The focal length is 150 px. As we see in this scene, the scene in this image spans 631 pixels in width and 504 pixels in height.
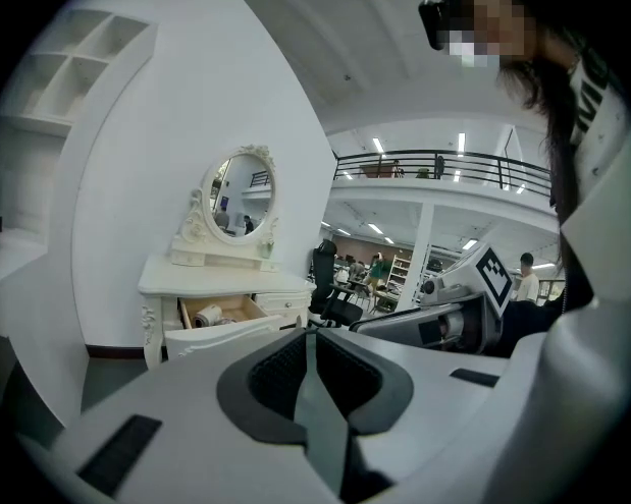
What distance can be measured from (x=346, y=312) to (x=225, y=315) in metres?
1.19

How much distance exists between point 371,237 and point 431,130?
13.581 feet

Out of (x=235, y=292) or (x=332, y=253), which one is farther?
(x=332, y=253)

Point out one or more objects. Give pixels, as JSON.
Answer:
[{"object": "oval mirror", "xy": [240, 194]}]

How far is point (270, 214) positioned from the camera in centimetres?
110.7

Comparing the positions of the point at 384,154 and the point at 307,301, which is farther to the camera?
the point at 384,154

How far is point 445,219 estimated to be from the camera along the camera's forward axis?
2.69 m

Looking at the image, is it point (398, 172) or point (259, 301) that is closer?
point (259, 301)

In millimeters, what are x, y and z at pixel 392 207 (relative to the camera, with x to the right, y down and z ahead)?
(1772, -1029, 3234)

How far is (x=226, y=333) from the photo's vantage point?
372mm

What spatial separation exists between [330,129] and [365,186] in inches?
99.22

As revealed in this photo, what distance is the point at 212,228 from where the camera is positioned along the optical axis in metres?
0.81

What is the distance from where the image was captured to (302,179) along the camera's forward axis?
4.191 feet

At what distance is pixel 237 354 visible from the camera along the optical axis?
6.6 centimetres

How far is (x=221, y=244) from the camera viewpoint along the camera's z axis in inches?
34.50

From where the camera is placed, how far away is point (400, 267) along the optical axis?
538.5cm

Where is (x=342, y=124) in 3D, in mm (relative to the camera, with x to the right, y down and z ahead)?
(778, -3727, 3707)

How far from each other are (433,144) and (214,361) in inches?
223.27
